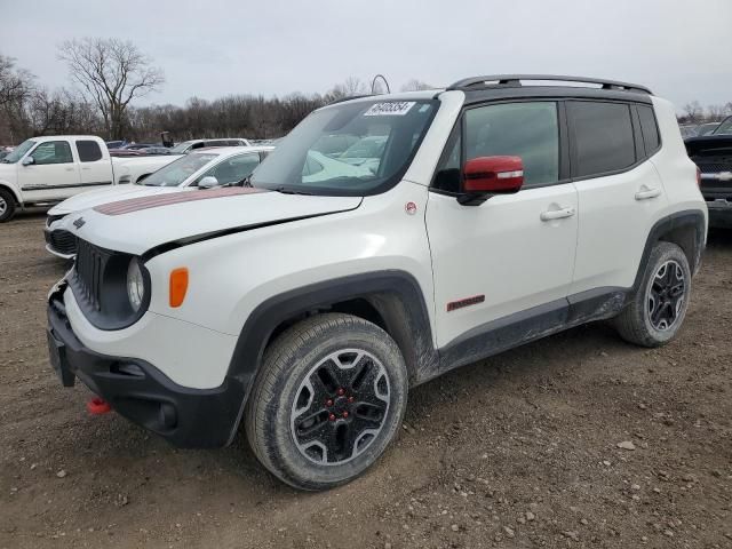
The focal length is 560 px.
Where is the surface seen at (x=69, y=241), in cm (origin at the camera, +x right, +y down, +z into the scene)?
(-355, -39, 668)

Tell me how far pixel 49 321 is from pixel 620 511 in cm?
277

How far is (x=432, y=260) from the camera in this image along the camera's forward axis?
102 inches

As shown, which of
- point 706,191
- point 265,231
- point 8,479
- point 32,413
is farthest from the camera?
point 706,191

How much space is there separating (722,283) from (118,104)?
82.1 metres

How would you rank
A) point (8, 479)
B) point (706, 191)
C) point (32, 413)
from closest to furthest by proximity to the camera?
1. point (8, 479)
2. point (32, 413)
3. point (706, 191)

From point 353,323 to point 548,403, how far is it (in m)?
1.52

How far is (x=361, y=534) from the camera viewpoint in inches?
89.7

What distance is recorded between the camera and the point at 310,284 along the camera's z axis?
2.25 metres

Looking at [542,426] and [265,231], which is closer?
[265,231]

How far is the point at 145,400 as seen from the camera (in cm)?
216

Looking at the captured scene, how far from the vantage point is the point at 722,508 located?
92.8 inches

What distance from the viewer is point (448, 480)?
8.51 feet

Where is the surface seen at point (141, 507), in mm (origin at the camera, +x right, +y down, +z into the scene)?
(-999, 1035, 2480)

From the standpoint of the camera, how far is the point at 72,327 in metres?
2.48

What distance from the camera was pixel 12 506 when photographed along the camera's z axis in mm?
2494

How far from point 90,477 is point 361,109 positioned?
243cm

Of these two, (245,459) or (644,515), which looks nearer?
(644,515)

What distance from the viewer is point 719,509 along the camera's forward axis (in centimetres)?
235

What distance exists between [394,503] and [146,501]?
1.11 meters

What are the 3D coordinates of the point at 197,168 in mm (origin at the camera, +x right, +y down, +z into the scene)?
(-2336, -1465, 7723)

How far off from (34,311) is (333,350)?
4.28 m

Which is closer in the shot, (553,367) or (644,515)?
(644,515)
